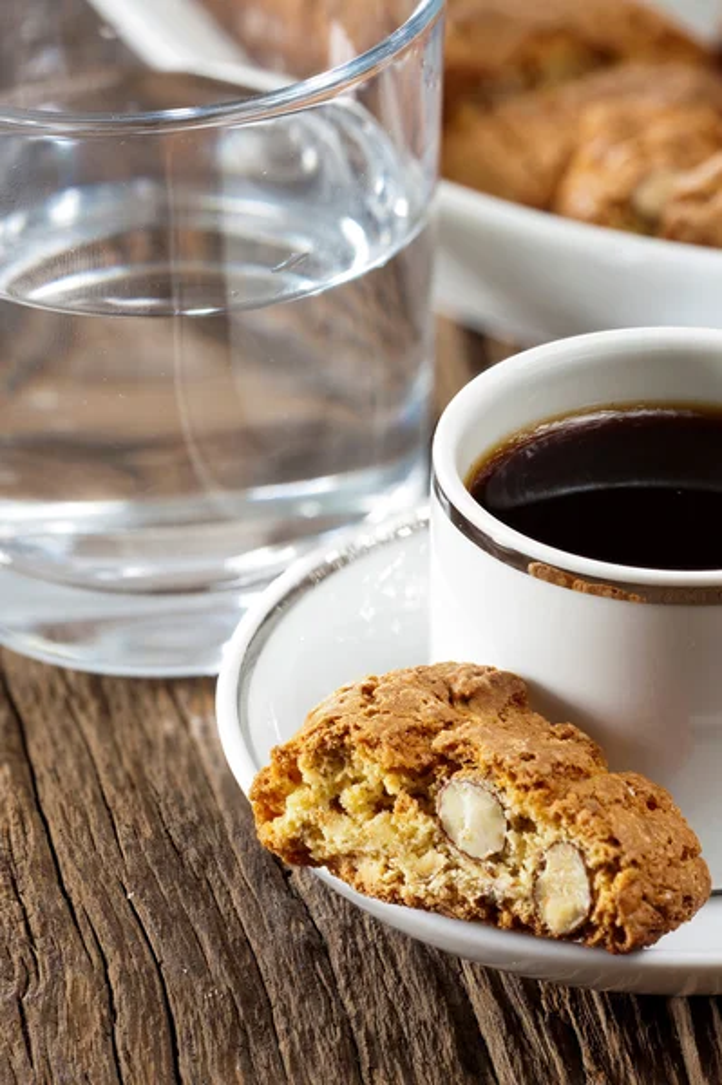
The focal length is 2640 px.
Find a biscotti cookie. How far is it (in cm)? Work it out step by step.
Position in the image: (480, 812)
Edge pixels: (277, 747), (708, 885)
Span in the image = sqrt((708 - 277)^2 + (885 - 747)^2) = 453 px
Real span: about 6.3 cm
Distance from the camera = focal length * real span / span in the image = 2640 * 6.3 / 453 = 36.7 cm
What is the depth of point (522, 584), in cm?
37.7
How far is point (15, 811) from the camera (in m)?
0.443
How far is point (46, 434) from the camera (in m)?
0.464
